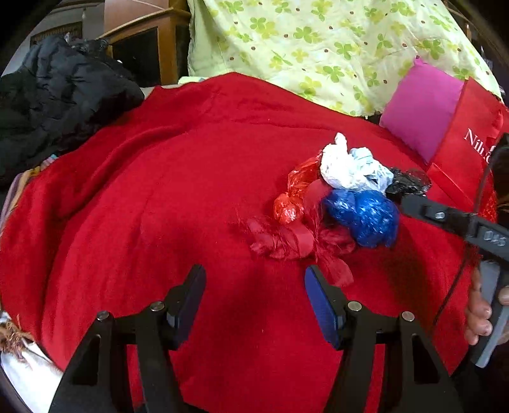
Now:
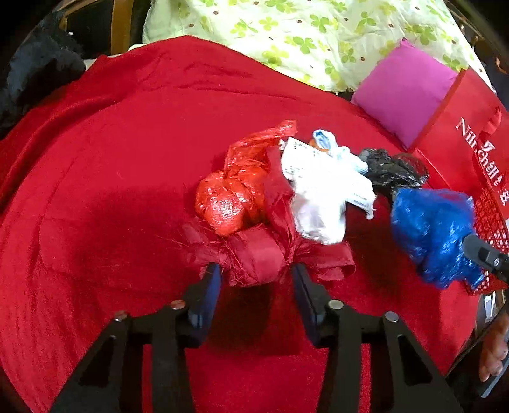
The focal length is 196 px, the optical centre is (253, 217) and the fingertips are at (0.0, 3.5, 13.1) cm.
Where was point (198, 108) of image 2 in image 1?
[257, 141]
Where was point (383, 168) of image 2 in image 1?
[396, 181]
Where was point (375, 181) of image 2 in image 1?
[389, 190]
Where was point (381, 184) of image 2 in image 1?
[392, 193]
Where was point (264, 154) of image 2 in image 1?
[311, 177]
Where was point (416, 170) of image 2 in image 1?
[422, 181]
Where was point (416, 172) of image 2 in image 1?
[420, 183]
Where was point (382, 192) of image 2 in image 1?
[396, 200]
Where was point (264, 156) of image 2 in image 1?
[312, 179]
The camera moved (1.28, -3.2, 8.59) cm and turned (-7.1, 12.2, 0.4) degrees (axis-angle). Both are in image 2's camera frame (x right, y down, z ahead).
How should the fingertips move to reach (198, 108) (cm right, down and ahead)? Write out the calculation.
Match in image 1: (257, 141)
Lens distortion: too large to triangulate
Depth by eye ≈ 25.2 cm
Right of the camera ≈ -8.2 cm
Down from the camera ≈ -16.4 cm
From the fingertips = (right, down, depth) − fingertips = (-8.2, -16.4, 25.2) − (0.0, 3.5, 13.1) = (-8.2, -19.9, 12.1) cm
Between the fingers? no
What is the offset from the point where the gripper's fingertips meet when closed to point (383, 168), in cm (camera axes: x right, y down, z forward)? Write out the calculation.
Match in image 1: (396, 181)
Lens distortion: too large to triangulate
Depth by eye ≈ 18.0 cm
Right of the camera ≈ 14.6 cm
Down from the camera ≈ -5.5 cm
From the fingertips = (right, down, depth) − fingertips = (14.6, -5.5, 18.0) − (0.0, 3.5, 13.1) = (14.6, -9.0, 4.9) cm
Between the fingers? no
